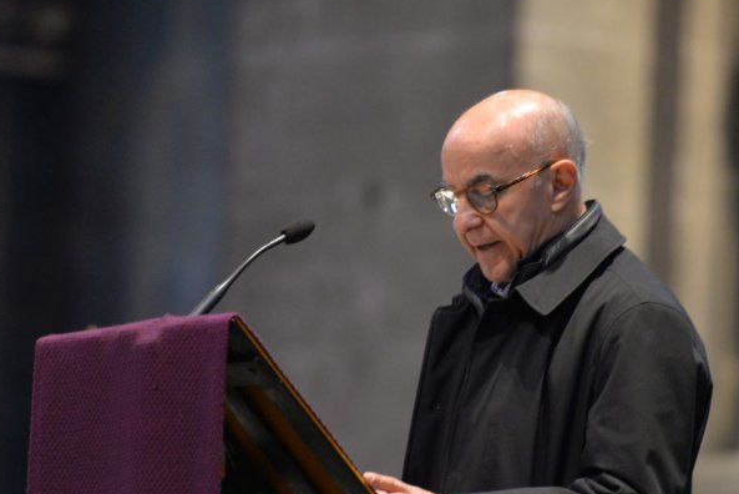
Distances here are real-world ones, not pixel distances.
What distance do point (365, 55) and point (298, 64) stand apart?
0.47 metres

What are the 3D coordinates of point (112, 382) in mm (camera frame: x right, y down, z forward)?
(-330, 174, 7582)

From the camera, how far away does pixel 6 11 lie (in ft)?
77.6

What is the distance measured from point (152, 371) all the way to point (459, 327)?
2.50 feet

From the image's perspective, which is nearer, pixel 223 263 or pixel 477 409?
pixel 477 409

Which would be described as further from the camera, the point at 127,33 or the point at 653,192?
the point at 127,33

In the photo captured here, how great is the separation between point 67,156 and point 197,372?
16.7 meters

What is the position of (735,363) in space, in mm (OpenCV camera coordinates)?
(1179, 375, 18967)

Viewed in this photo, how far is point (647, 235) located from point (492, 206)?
430 inches

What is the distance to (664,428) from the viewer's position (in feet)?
24.2

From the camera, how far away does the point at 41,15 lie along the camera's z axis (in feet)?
78.0

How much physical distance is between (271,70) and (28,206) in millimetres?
4078

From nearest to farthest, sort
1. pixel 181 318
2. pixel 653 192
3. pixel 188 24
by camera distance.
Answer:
pixel 181 318, pixel 653 192, pixel 188 24

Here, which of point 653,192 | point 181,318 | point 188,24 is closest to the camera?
point 181,318

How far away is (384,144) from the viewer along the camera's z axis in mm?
19193

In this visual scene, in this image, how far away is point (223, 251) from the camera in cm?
2018

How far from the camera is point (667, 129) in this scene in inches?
740

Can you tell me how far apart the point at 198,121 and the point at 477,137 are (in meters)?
14.9

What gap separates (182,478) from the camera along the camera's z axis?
727 cm

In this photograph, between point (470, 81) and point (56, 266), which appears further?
point (56, 266)

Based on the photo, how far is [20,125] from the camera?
2387 cm

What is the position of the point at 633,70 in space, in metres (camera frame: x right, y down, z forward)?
(0.84, -0.56, 18.70)

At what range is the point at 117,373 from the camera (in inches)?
298
